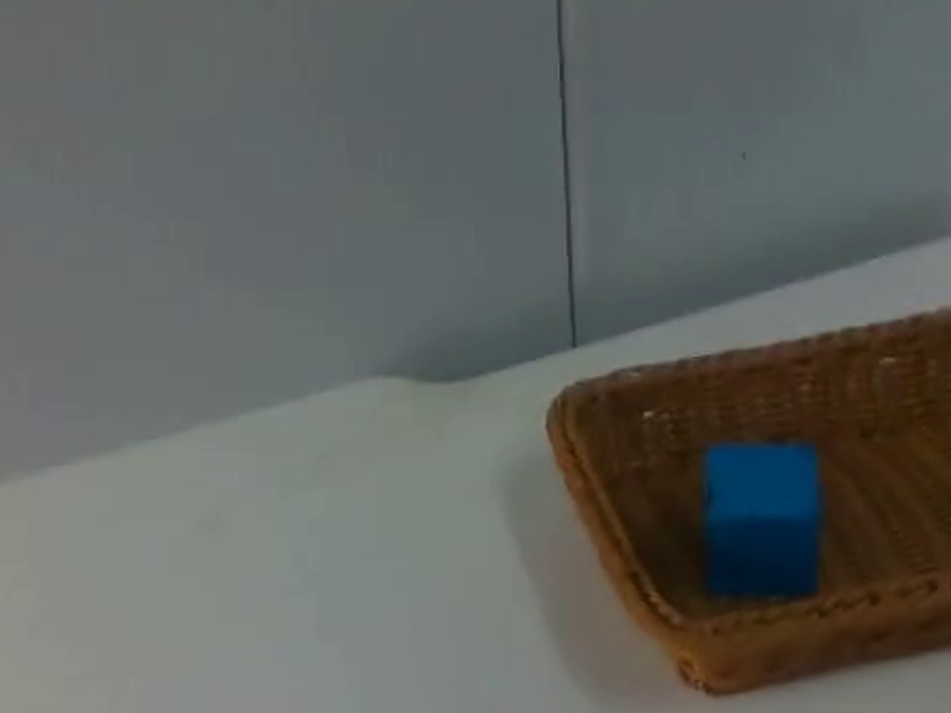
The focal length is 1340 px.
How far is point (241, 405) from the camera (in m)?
0.797
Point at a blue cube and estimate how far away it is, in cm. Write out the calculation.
Pixel: (761, 484)
Opposite edges: (705, 520), (820, 520)
Span in pixels = 820 − 705 = 115 px
Physical span ≈ 4.9 cm
Distance = focal length × physical span / span in pixels = 1340 × 4.9 / 115 = 57.1 cm
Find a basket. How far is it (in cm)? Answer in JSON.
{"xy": [917, 407], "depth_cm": 70.1}
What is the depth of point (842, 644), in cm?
58.2
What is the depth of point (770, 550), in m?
0.599
